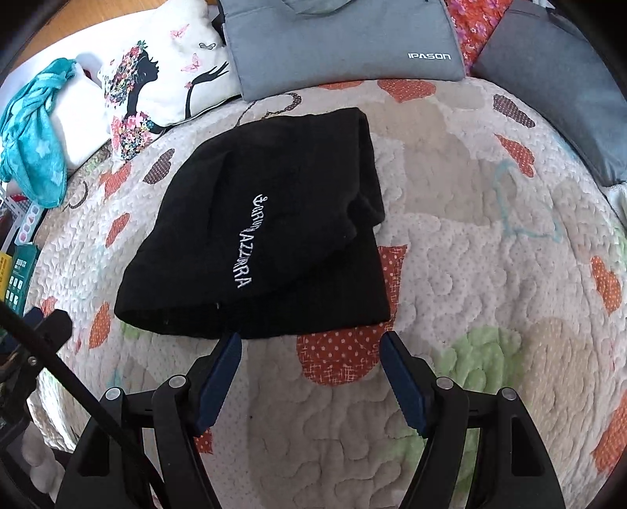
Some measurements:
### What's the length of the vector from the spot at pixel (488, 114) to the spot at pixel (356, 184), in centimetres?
Around 26.2 cm, point to point.

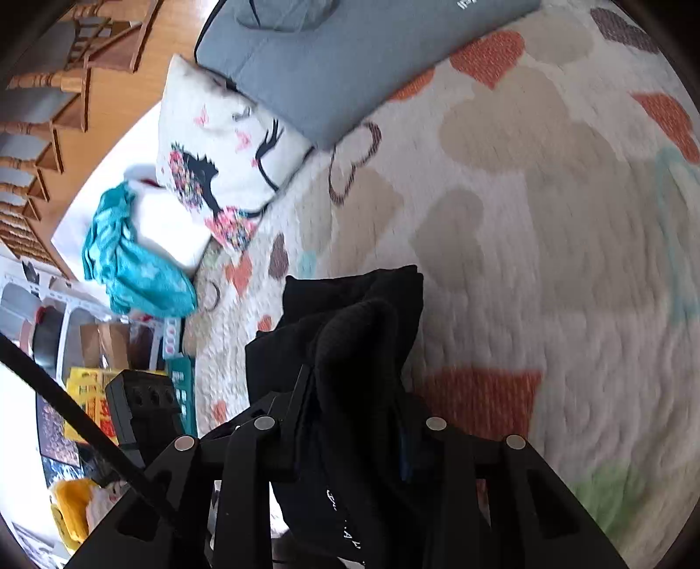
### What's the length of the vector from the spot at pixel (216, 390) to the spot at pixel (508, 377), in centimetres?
Around 59.3 cm, point to point.

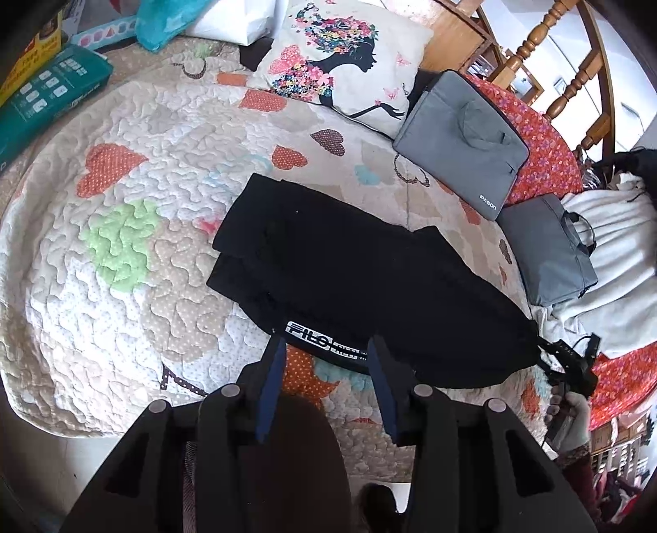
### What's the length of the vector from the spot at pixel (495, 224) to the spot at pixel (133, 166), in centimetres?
Around 85.1 cm, point to point.

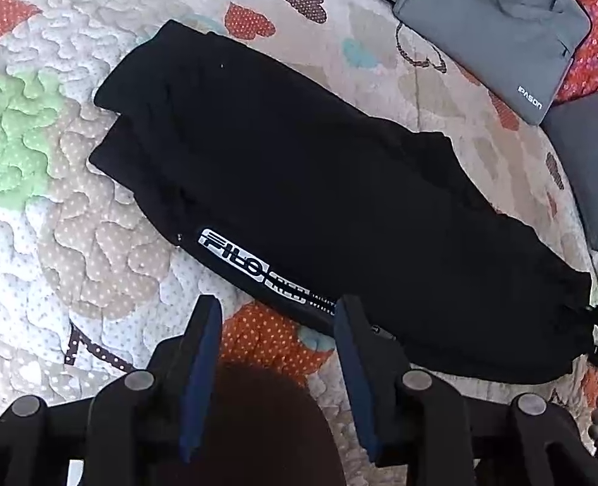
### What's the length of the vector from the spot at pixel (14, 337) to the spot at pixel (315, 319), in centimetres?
Around 18.0 cm, point to point.

